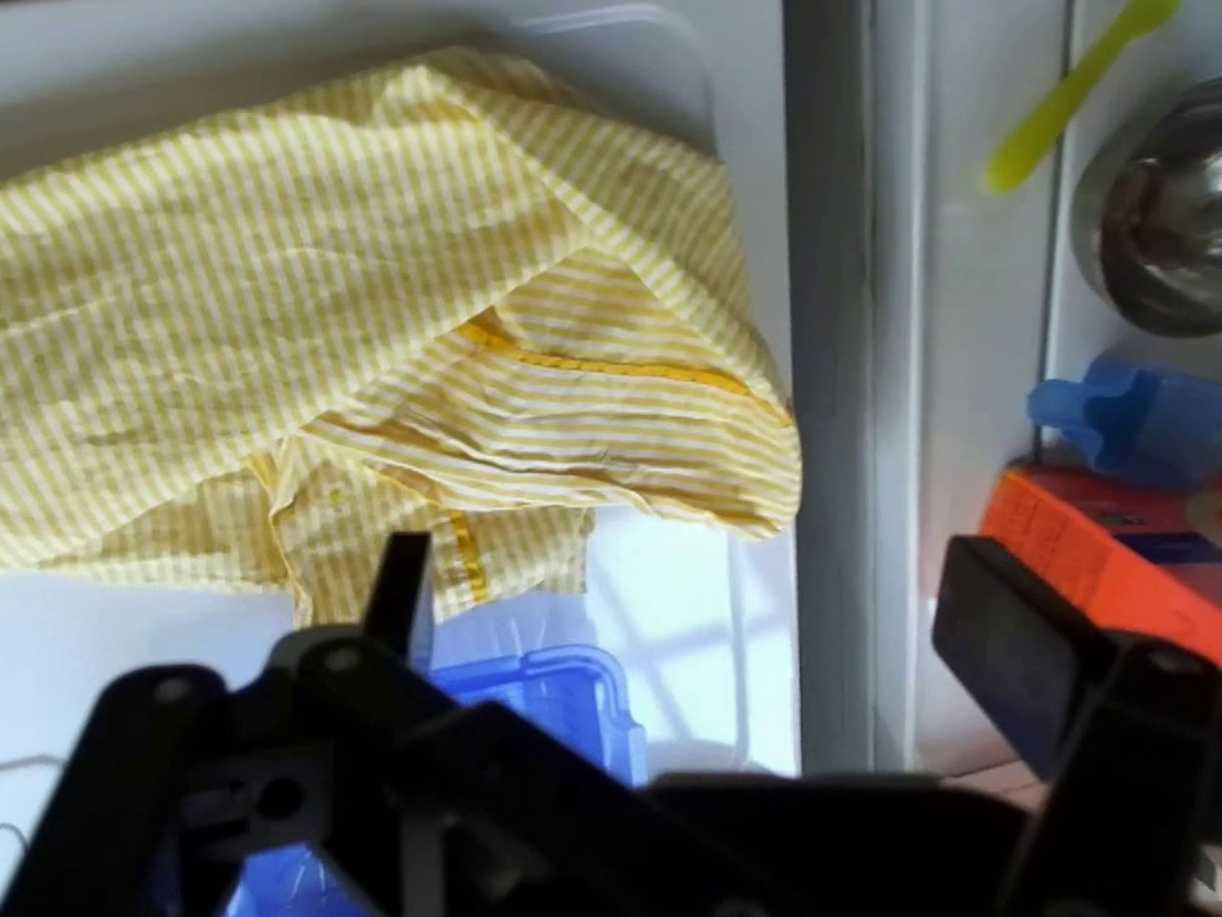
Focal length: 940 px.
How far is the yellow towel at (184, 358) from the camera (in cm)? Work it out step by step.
Real size ≈ 21.7 cm
Opposite edges: (128, 145), (245, 588)
Apparent size = √((245 - 128)² + (588 - 145)²) = 458 px
Depth = focal length × real size / apparent size = 940 × 21.7 / 458 = 44.5 cm
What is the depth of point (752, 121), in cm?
45.5
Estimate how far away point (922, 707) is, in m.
0.599
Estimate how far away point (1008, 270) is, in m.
0.501
